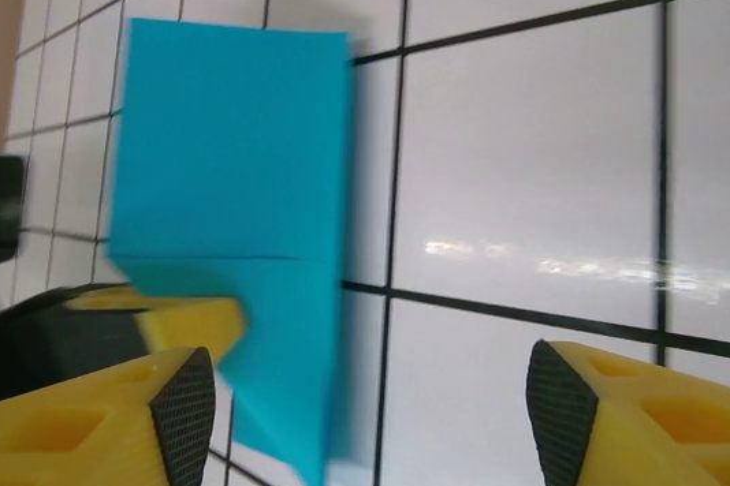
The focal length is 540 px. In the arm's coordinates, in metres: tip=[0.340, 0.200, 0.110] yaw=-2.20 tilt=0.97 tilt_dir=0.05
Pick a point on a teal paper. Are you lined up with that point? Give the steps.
Teal paper: at (230, 184)
Where the gripper would land if lowered straight down: (591, 338)
Gap right in the image ≈ -0.131 m
Gap up in the image ≈ 0.063 m
Image right, in the arm's axes = (cos(yaw), sin(yaw)) = (cos(-2.20), sin(-2.20)) = (-0.589, -0.808)
Image up, in the arm's axes = (-sin(yaw), cos(yaw)) = (0.808, -0.589)
Move = gap right · image right + gap up · image up = -0.131 · (-0.589, -0.808) + 0.063 · (0.808, -0.589) = (0.128, 0.069) m
New position = tip + move = (0.340, 0.200) + (0.128, 0.069) = (0.468, 0.269) m
Length of the move = √(0.128² + 0.069²) = 0.145 m
Lined up (within 0.02 m)? 0.145 ≥ 0.02, so no
